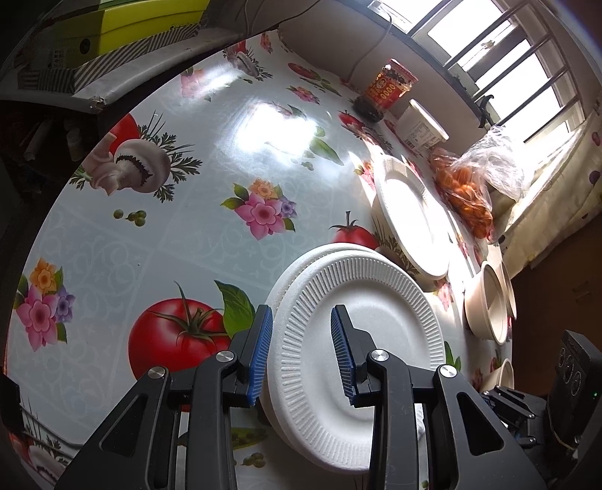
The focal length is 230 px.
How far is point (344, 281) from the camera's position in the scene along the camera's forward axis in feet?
0.548

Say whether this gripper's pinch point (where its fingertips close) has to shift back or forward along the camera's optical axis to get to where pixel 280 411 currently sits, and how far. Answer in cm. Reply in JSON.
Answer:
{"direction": "back", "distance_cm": 2.6}

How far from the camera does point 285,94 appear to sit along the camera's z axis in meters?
0.279

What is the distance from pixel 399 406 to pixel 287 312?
0.291ft

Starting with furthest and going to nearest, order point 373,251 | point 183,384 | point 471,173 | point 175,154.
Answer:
point 471,173
point 373,251
point 175,154
point 183,384

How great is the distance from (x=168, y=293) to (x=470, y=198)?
0.555 m

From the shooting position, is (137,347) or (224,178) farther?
(224,178)

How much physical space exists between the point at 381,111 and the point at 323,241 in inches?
13.48

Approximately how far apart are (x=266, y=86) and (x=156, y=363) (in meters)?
0.345

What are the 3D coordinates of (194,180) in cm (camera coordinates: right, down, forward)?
(-8.0, -5.5, 15.7)

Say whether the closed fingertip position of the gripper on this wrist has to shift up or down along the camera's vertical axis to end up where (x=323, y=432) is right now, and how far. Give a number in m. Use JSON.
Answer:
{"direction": "down", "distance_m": 0.076}

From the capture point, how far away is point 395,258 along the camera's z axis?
231 millimetres

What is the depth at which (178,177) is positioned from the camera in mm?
151

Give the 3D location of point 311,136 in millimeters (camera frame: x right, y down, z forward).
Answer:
(14, -140, 254)

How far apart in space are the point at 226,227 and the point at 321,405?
136mm

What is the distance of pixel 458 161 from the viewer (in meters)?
0.375

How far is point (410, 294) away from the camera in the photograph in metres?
0.193

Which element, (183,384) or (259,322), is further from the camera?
(259,322)

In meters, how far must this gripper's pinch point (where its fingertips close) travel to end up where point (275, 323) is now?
0.015

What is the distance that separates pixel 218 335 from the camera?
0.410 feet

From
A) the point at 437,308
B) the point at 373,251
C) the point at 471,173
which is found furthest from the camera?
the point at 471,173

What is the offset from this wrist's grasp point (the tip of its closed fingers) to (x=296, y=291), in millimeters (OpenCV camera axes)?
(-2, -11, 10)

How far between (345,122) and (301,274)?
29.0cm

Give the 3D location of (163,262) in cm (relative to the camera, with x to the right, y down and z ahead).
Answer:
(-8.4, 0.6, 12.5)

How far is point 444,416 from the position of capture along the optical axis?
4.6cm

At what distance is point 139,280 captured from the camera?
113 mm
